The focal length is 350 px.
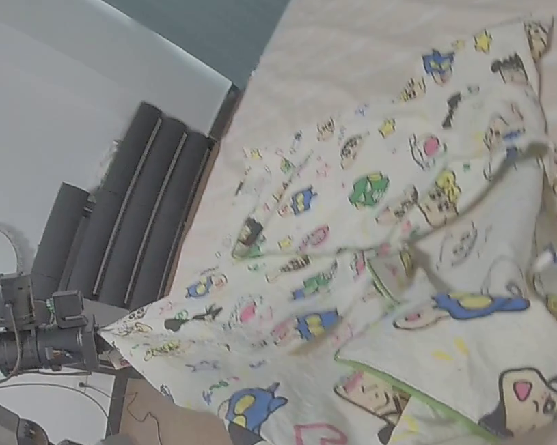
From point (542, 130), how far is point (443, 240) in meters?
0.128

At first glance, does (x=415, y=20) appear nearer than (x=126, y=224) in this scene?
Yes

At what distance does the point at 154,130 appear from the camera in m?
2.232

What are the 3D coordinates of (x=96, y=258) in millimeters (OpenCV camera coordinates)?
(-1022, 165, 1928)

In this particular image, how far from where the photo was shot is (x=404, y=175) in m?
0.333

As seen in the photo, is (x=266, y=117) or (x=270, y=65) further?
(x=270, y=65)

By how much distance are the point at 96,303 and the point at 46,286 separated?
287mm

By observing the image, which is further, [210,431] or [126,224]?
[126,224]

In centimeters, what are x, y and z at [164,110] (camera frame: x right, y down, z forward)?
(-74.1, -71.8, 229.3)

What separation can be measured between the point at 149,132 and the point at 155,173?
25.9 cm

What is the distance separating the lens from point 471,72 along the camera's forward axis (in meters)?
0.318

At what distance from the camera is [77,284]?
183.5cm

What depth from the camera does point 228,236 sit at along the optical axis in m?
0.615

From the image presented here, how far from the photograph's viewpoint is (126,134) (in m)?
2.134

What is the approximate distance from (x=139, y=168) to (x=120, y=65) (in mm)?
666

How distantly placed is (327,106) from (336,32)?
225mm

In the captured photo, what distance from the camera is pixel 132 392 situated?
204.5 cm

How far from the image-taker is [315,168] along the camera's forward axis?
0.478m

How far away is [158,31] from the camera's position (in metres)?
2.228

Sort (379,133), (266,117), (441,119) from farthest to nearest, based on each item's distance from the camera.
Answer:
(266,117) > (379,133) > (441,119)

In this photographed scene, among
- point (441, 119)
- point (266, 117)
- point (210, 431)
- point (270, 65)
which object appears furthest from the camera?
point (210, 431)

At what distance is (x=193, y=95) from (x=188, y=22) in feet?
1.570

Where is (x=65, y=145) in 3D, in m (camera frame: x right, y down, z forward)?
(-1.293, -0.493, 2.079)
